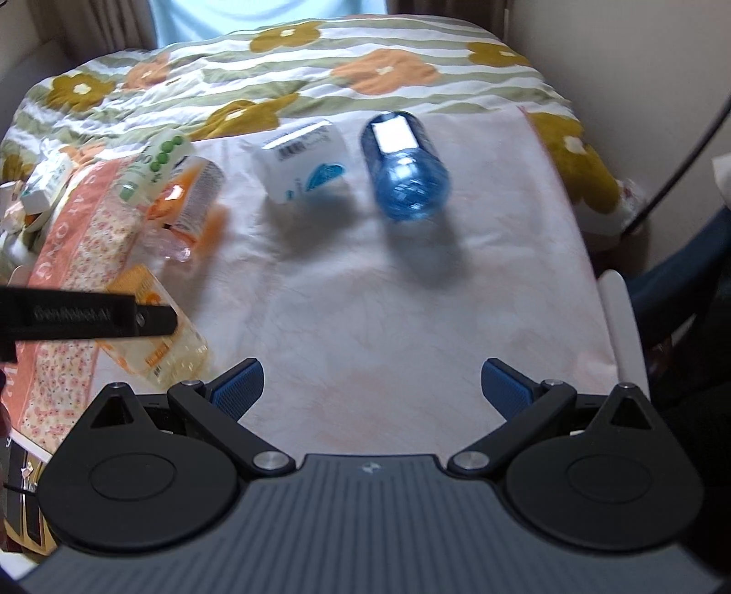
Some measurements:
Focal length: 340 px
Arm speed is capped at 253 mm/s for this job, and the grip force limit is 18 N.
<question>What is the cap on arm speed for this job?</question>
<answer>The arm speed is capped at 253 mm/s.</answer>
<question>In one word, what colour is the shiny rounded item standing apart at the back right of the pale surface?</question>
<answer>Blue</answer>
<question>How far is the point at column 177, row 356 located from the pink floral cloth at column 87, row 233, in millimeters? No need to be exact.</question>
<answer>288 mm.</answer>
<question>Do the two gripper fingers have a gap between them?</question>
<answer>Yes, they're apart.</answer>
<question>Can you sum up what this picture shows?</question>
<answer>A black two-fingered gripper is held over a pale surface with several packages and containers on it, with a bed in the background.</answer>
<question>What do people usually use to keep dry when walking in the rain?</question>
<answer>An umbrella or raincoat.</answer>
